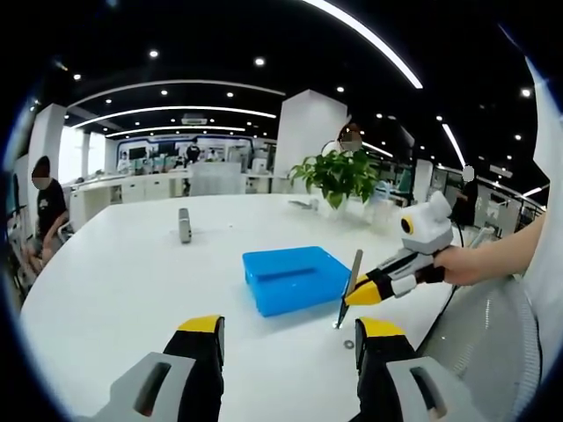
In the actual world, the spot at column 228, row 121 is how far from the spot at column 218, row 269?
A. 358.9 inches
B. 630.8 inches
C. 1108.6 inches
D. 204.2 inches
D.
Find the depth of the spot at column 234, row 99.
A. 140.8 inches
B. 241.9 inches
A.
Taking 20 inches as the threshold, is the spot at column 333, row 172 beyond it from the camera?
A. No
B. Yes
B.
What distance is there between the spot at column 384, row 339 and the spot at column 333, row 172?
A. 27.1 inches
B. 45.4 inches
A.
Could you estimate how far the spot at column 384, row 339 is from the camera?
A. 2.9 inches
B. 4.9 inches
A.
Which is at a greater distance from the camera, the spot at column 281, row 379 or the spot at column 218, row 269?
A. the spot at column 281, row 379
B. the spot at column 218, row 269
B.
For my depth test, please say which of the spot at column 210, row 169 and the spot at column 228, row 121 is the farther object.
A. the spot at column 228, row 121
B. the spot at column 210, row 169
A.
